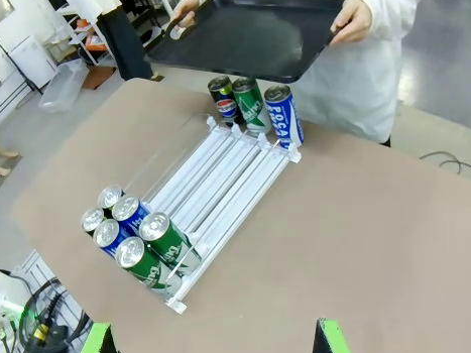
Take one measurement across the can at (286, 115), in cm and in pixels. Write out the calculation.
Physical size ≈ 5.0 cm
Edge pixels: (271, 120), (296, 113)
Apparent size = √((296 - 271)² + (120 - 113)²) = 26 px
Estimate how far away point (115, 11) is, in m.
2.188
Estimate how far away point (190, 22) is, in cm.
77.3
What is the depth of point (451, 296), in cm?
46.8
